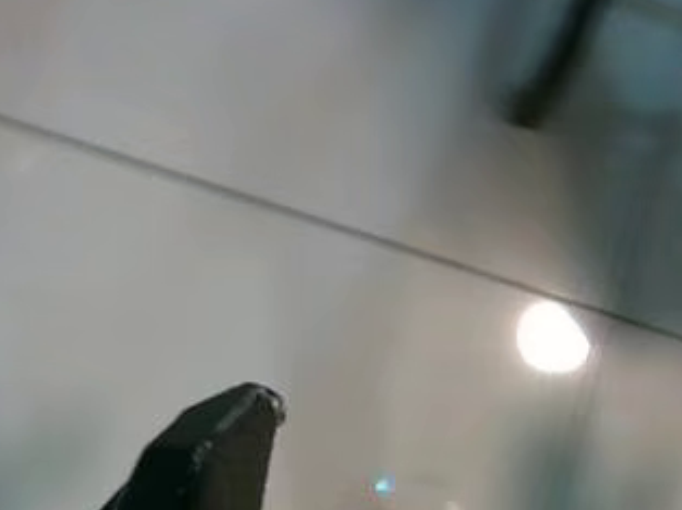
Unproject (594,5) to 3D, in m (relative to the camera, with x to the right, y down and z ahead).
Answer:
(0.187, -0.185, 0.645)

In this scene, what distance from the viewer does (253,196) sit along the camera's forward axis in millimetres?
710

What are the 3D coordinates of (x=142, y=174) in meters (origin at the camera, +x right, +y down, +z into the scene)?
(-0.149, -0.060, 0.706)

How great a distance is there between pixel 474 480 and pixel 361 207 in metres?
0.233

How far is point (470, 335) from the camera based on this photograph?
68.8 cm

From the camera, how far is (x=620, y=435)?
2.214 feet

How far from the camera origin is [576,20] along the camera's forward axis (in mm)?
651

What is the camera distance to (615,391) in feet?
2.234

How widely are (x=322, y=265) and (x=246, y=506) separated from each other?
0.597 m

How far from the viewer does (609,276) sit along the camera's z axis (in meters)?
0.700

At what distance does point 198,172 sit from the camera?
711mm

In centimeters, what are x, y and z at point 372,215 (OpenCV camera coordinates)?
(2.6, -3.1, 71.1)

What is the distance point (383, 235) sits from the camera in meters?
0.706

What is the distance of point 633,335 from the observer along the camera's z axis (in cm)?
69.0
